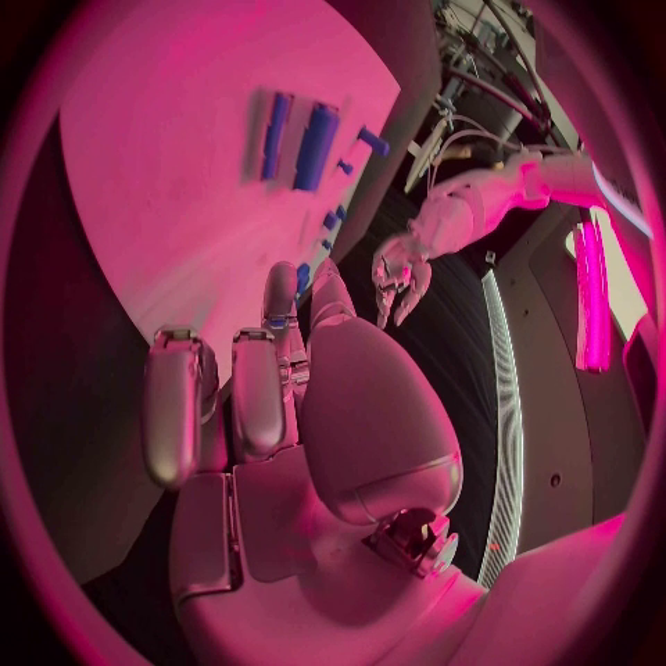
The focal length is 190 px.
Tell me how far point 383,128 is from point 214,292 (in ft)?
1.175

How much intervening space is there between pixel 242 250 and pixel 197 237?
58 mm

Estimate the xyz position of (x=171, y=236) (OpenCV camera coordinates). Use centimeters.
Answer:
(-9.6, -4.7, 8.6)

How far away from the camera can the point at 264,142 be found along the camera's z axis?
103 mm

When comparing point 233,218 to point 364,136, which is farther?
point 364,136

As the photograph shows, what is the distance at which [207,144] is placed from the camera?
2.85 inches

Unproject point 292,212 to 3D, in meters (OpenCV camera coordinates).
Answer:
(-0.042, -0.112, 0.202)

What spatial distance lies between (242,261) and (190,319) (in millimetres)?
68

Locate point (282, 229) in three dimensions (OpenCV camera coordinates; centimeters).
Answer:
(-5.4, -9.8, 20.8)

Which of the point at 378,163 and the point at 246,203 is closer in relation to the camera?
the point at 246,203

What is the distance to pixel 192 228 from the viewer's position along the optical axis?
9.8 centimetres

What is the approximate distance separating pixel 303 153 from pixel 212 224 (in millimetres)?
82

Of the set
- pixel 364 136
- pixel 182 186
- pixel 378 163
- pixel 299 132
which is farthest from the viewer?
pixel 378 163

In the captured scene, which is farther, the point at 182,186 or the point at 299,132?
the point at 299,132

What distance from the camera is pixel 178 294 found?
116mm

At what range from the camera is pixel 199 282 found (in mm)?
132

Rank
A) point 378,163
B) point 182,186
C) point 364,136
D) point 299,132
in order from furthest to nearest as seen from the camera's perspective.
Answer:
point 378,163, point 364,136, point 299,132, point 182,186

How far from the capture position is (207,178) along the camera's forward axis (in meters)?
0.086

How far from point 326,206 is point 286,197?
4.38 inches

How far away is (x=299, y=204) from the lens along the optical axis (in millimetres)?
203

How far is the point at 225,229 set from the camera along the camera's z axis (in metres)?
0.128

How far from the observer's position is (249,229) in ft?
0.509

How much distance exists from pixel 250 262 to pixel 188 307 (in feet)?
0.258
